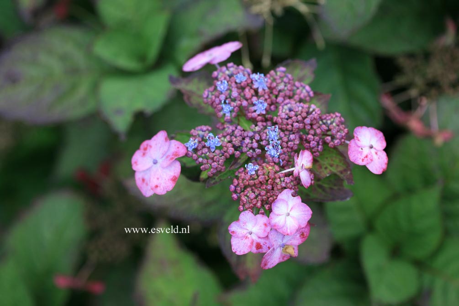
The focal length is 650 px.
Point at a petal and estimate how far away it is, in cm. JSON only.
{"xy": [164, 177], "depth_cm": 26.0}
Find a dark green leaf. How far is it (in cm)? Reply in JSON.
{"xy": [348, 84], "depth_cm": 39.4}
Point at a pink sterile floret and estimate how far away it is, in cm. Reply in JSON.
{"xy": [157, 164], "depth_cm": 26.2}
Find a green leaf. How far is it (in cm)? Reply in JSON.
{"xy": [189, 201], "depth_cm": 31.9}
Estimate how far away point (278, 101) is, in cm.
27.1
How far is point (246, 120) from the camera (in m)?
0.277
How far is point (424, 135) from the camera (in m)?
0.385
